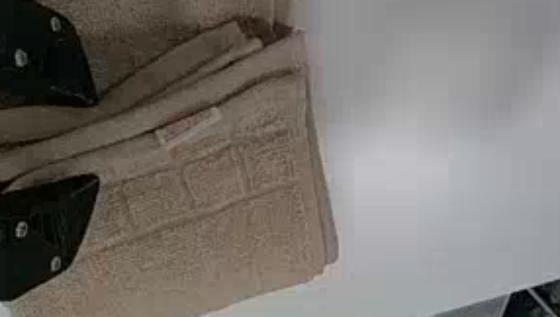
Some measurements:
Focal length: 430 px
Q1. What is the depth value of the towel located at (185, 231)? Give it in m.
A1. 0.218 metres

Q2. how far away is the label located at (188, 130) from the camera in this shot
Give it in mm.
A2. 193 millimetres

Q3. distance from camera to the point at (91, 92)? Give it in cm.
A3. 17.4 centimetres

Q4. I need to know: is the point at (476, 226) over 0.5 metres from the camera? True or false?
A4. false

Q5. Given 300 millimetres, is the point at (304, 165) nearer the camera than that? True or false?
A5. true

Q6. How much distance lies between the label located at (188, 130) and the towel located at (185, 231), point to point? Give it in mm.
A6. 57 millimetres

